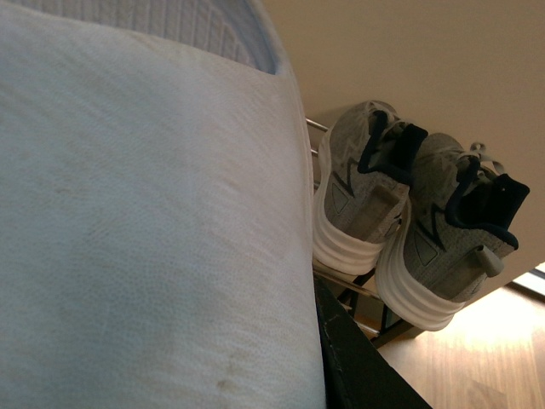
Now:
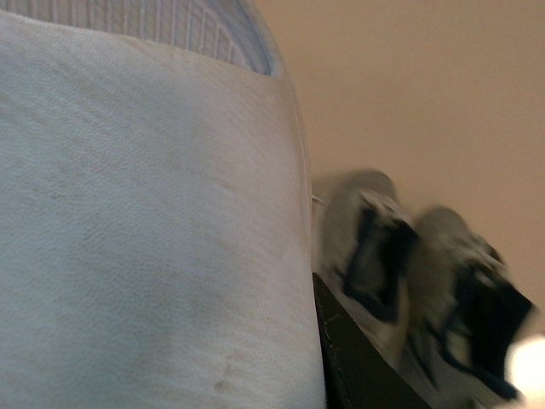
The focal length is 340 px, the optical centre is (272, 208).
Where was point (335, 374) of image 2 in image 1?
on the gripper
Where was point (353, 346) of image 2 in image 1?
on the gripper
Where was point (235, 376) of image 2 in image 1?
moved
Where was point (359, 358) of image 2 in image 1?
on the gripper
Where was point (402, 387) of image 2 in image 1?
on the gripper
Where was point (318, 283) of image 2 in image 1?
on the gripper
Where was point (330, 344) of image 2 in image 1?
on the gripper
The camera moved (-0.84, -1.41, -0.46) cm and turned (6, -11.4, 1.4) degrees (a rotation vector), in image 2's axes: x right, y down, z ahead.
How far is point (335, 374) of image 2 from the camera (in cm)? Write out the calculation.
Match in image 1: it moves with the camera, so can't triangulate
Depth by eye ≈ 6.4 cm
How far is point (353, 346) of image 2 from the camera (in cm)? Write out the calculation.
Match in image 1: it moves with the camera, so can't triangulate
Depth by eye ≈ 7.0 cm
